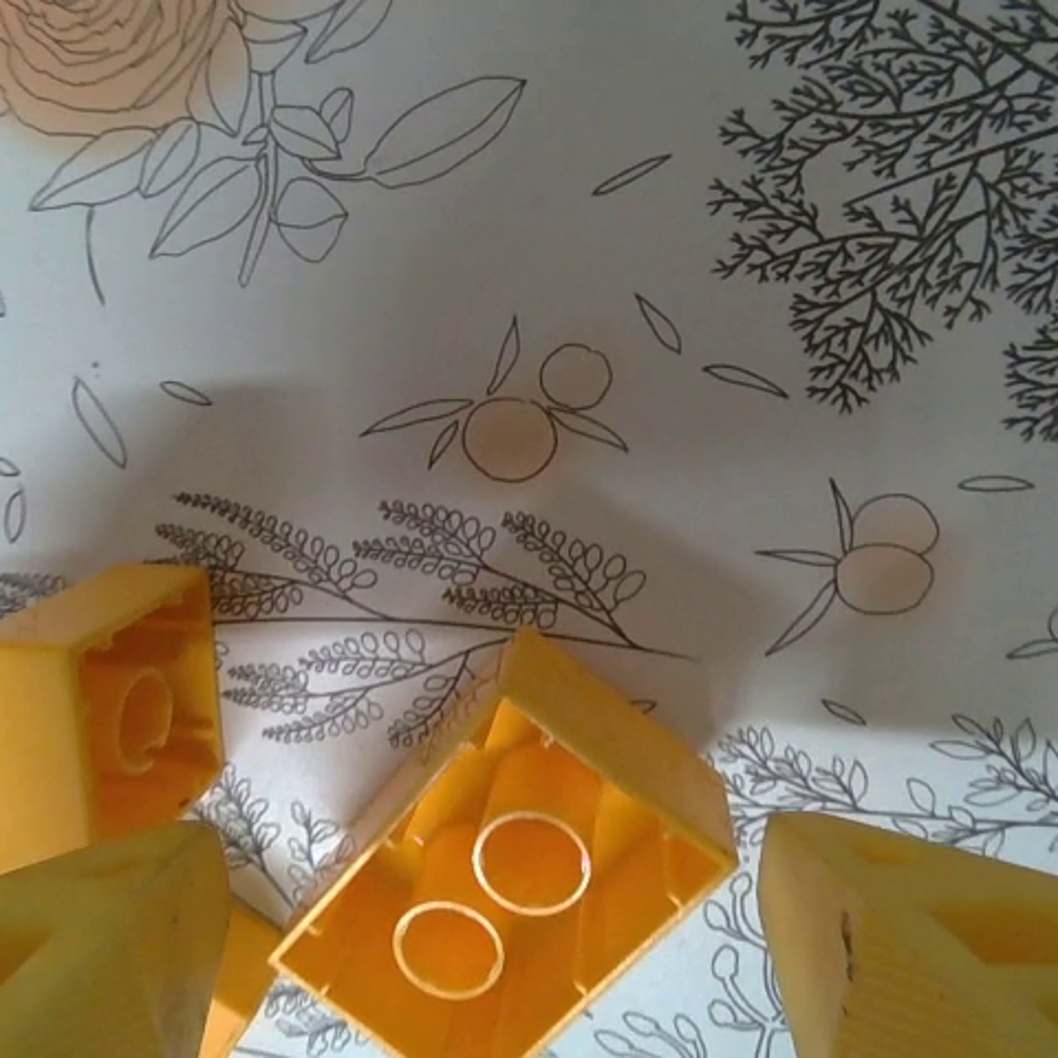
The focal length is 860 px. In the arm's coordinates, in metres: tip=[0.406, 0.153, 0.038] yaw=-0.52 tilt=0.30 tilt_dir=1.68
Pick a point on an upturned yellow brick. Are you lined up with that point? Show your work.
Upturned yellow brick: at (510, 871)
Going straight down, the gripper lands at: (500, 834)
Gap right in the picture ~ 0.002 m
Gap up in the picture ~ -0.005 m
Picture right, in the arm's axes = (cos(yaw), sin(yaw)) = (cos(-0.52), sin(-0.52)) = (0.868, -0.497)
Picture up, in the arm's axes = (-sin(yaw), cos(yaw)) = (0.497, 0.868)
Move = gap right * picture right + gap up * picture up = 0.002 * (0.868, -0.497) + (-0.005) * (0.497, 0.868) = (-0.001, -0.005) m
Goal = tip + move = (0.406, 0.153) + (-0.001, -0.005) = (0.405, 0.148) m
Length of the move = sqrt((-0.001)**2 + (-0.005)**2) = 0.005 m
Lined up (within 0.02 m)? 0.005 < 0.02, so yes
